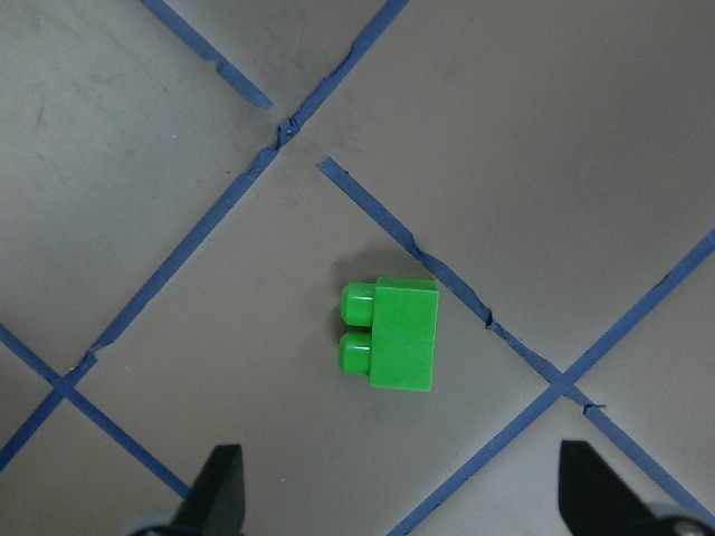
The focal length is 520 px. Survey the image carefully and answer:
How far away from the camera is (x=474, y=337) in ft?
1.105

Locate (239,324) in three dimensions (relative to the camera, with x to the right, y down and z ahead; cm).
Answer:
(-8.0, 3.8, 34.6)

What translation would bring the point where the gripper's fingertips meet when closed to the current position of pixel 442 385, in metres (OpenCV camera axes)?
(0.043, 0.020, 0.184)

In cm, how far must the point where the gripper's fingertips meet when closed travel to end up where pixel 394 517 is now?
23.3

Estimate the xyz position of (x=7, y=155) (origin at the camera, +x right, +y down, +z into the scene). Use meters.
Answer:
(-0.231, -0.074, 0.338)

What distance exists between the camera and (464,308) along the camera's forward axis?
33.4 cm

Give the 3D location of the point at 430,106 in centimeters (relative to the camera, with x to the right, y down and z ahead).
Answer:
(4.3, -9.8, 31.4)

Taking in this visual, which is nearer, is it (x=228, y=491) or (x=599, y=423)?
(x=228, y=491)

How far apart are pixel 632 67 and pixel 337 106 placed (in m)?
0.174

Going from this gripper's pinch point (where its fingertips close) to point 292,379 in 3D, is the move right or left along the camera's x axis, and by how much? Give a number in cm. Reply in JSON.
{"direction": "left", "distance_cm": 5.7}

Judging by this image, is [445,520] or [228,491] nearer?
[228,491]

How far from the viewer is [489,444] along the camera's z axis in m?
0.348

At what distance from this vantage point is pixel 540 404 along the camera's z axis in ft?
1.118

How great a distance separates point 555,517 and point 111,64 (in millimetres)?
416

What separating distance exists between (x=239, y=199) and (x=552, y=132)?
19.7 cm

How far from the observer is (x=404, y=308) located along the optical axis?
0.302 m

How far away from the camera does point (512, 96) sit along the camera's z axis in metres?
0.309

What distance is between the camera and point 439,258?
12.98 inches

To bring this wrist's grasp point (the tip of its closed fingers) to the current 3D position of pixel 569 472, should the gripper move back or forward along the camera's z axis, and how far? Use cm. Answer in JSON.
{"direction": "back", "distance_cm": 2.2}

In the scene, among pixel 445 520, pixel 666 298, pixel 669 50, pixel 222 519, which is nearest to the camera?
pixel 222 519

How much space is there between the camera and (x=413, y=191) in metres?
0.323

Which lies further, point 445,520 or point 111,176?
point 445,520

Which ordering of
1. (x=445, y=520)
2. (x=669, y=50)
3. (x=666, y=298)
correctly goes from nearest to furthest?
1. (x=669, y=50)
2. (x=666, y=298)
3. (x=445, y=520)

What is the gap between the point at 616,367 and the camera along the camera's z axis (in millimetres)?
333

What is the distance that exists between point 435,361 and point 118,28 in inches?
11.38

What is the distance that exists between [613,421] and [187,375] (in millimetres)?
286

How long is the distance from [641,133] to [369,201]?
16.7cm
